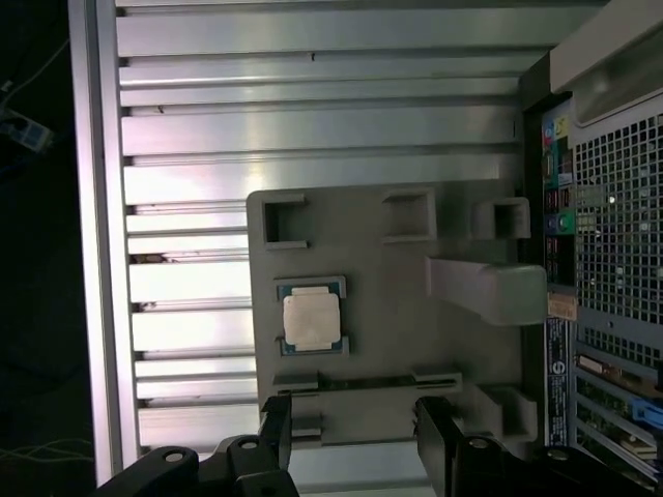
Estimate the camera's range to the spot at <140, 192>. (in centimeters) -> 32.9 cm
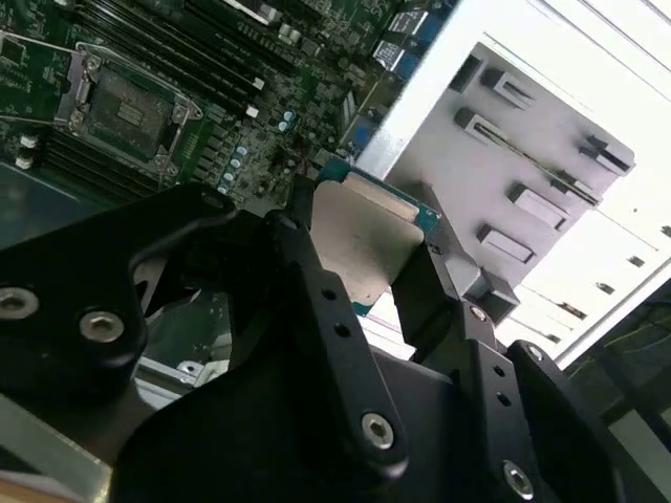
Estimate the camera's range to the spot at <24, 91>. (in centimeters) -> 32.9 cm
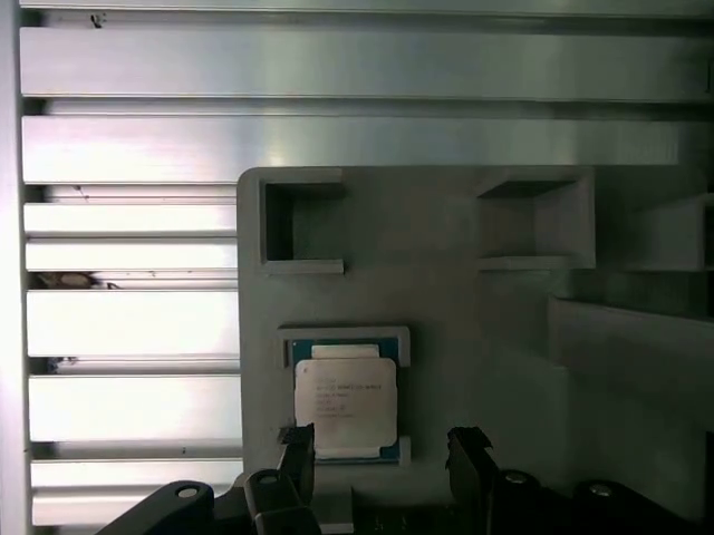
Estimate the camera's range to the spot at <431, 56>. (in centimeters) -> 20.3 cm
